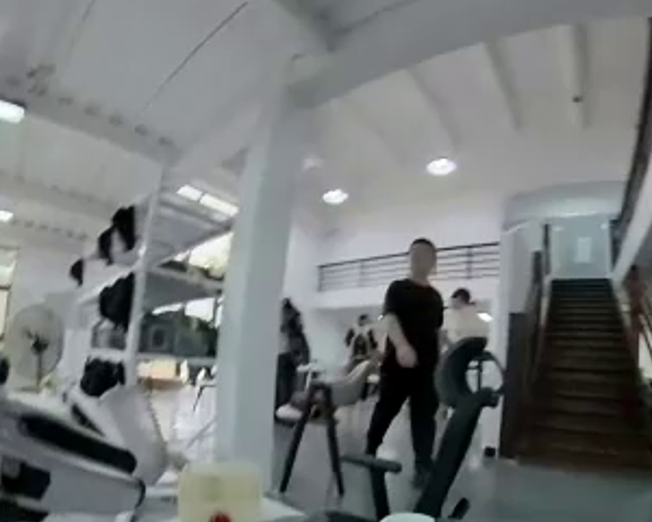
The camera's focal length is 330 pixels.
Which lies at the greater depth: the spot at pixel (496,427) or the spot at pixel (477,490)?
In terms of distance to the camera, between the spot at pixel (496,427) and the spot at pixel (477,490) the larger belongs to the spot at pixel (496,427).
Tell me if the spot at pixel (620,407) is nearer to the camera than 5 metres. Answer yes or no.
yes
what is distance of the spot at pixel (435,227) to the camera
The range from the camera to the spot at pixel (435,227) is 5.9 metres.
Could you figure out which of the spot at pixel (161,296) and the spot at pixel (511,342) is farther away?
Of the spot at pixel (161,296) and the spot at pixel (511,342), the more remote from the camera is the spot at pixel (511,342).
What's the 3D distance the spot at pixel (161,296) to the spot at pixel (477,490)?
The distance separating the spot at pixel (161,296) and the spot at pixel (477,490) is roughly 2.3 metres.
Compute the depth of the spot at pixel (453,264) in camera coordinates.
The photo places the spot at pixel (453,264) at a depth of 5.6 metres.
